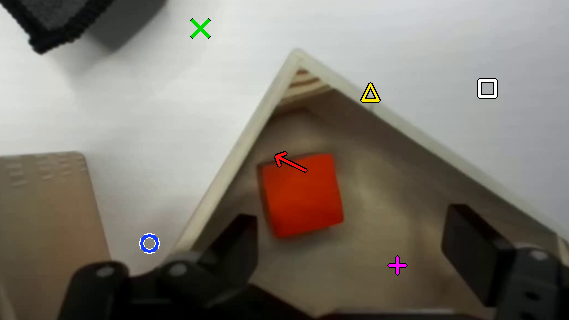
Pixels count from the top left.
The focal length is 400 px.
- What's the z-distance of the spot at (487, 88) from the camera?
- 8.2 inches
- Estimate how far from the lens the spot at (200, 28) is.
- 7.3 inches
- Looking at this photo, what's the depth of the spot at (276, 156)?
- 7.6 inches
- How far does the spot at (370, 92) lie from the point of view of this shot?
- 7.8 inches
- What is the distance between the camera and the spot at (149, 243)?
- 7.3 inches
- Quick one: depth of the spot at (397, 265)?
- 8.1 inches
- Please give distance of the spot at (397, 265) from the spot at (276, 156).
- 3.3 inches
